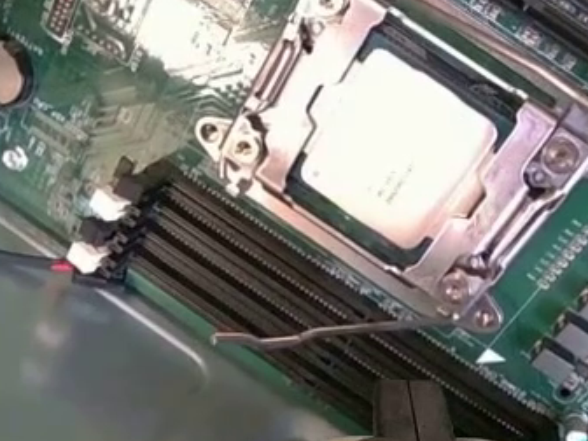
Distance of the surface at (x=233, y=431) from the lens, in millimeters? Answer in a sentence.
The surface at (x=233, y=431) sits 210 millimeters from the camera.
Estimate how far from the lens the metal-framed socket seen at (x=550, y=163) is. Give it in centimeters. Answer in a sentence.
Along the camera's viewing axis, the metal-framed socket seen at (x=550, y=163) is 17 centimeters out.
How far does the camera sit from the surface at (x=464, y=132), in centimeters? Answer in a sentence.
The surface at (x=464, y=132) lies at roughly 17 centimeters from the camera.
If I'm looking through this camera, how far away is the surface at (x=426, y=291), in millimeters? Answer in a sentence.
From the lens, the surface at (x=426, y=291) is about 194 millimeters away.
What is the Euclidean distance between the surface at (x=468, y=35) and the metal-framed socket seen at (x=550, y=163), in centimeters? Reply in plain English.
Straight-line distance, the surface at (x=468, y=35) to the metal-framed socket seen at (x=550, y=163): 4 centimeters.
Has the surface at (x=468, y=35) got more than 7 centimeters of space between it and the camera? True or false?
true
